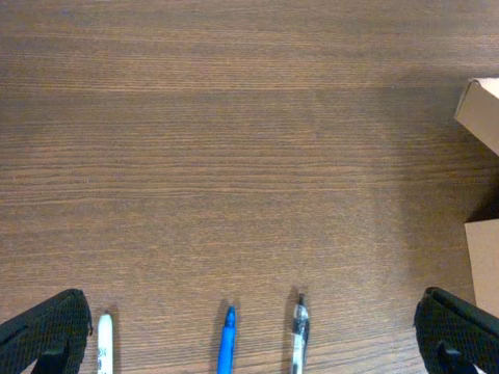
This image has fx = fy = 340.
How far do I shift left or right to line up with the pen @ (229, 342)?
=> left: 2.4 cm
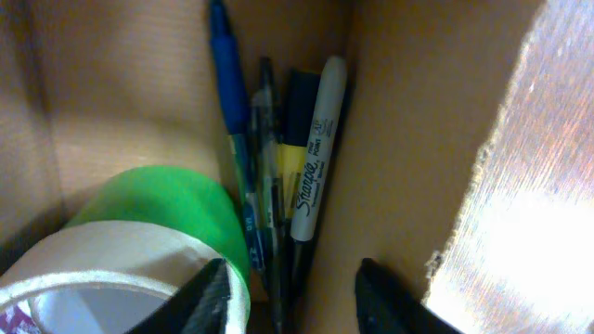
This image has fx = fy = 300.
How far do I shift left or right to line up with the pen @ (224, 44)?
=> left: 3.1 cm
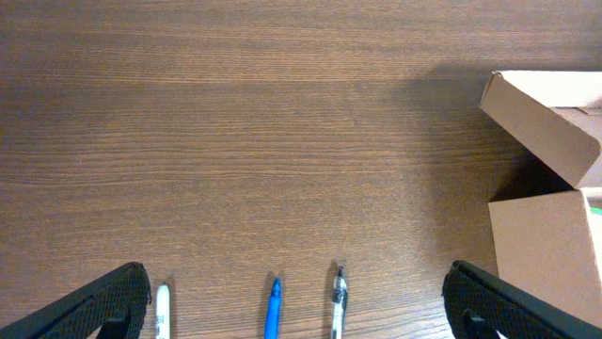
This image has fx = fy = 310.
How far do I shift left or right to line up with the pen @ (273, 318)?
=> left: 2.6 cm
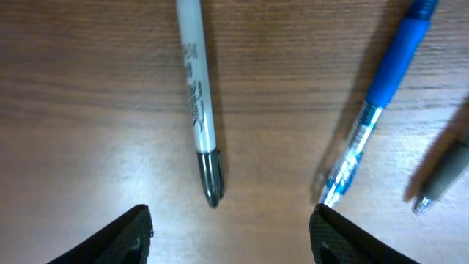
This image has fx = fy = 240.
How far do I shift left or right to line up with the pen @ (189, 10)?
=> left: 2.0 cm
